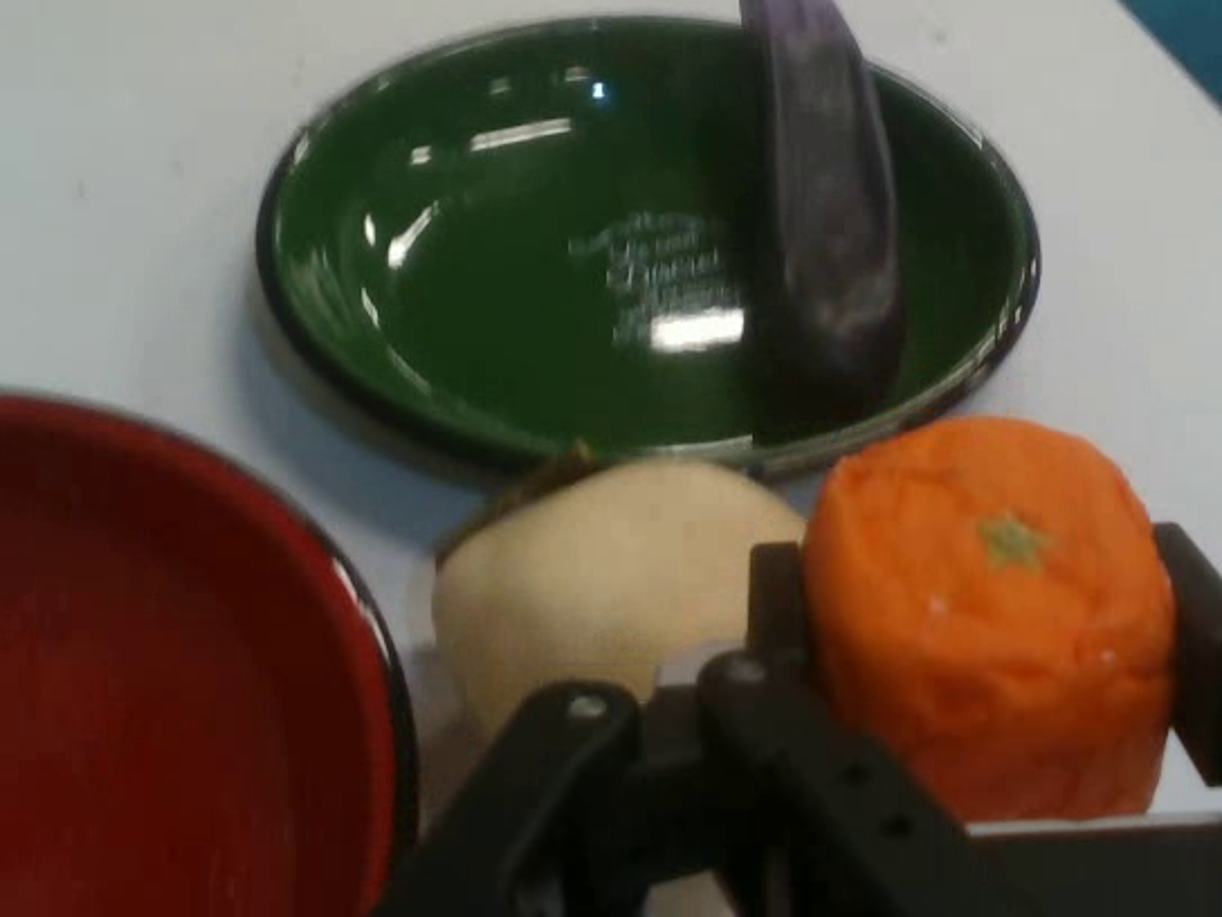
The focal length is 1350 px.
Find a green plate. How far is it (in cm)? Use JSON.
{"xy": [502, 241], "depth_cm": 43.2}
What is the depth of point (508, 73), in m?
0.462
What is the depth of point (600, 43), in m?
0.470
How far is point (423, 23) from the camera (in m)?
0.535
